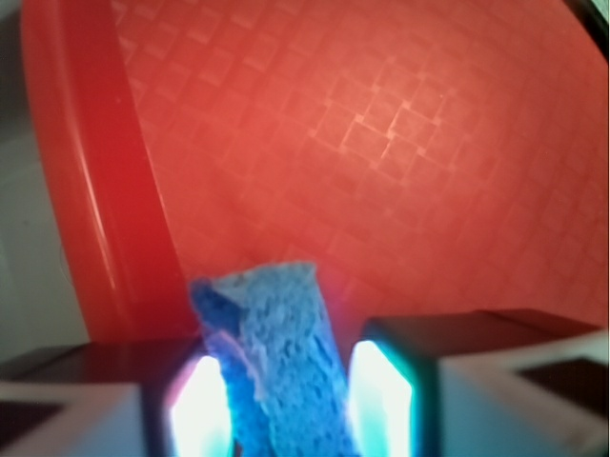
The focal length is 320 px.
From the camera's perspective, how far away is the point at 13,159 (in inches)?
3.10
